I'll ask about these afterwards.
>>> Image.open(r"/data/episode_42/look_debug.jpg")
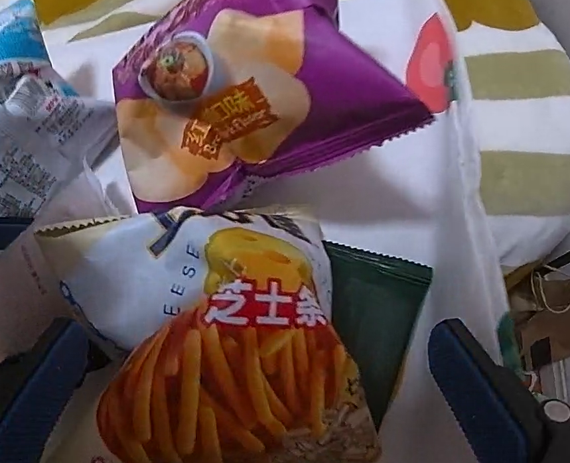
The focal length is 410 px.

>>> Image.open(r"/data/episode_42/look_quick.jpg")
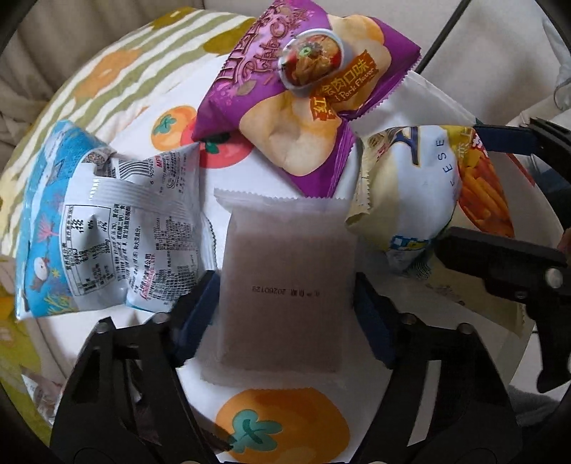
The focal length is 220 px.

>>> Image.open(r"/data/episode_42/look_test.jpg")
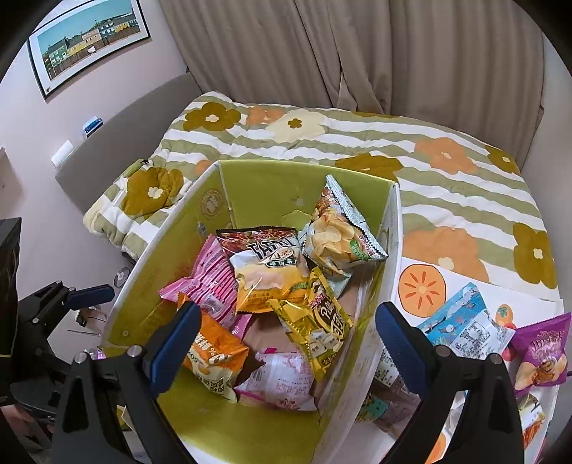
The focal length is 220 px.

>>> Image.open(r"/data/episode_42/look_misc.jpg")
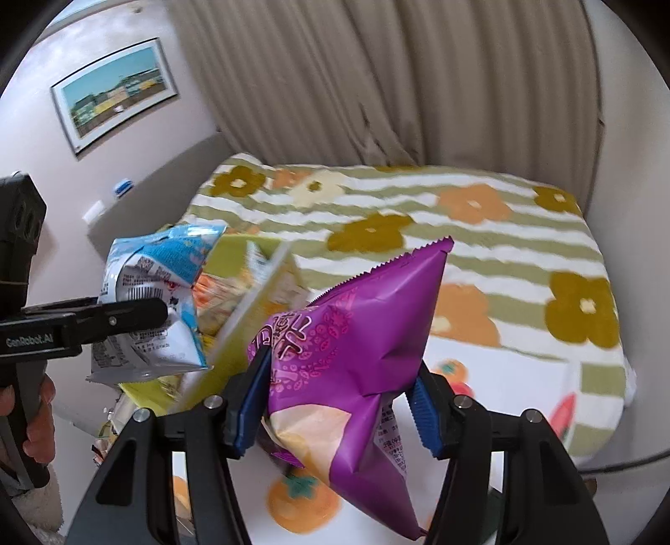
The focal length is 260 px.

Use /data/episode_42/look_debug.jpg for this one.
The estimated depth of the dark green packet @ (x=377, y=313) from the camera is 16.6cm.
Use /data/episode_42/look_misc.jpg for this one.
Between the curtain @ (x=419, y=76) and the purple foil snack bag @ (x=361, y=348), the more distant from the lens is the curtain.
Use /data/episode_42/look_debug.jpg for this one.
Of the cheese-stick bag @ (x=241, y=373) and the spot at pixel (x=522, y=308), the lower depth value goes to the cheese-stick bag @ (x=241, y=373).
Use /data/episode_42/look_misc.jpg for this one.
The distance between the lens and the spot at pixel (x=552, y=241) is 58.8cm.
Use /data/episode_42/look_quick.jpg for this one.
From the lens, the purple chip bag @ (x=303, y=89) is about 9.7cm away.
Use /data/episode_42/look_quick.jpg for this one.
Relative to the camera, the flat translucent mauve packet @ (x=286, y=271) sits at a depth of 10.7cm.
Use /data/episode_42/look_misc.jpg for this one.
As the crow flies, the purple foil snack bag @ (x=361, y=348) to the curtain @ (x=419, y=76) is 129.0cm.
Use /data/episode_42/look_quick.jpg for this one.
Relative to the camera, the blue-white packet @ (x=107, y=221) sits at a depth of 8.2cm.
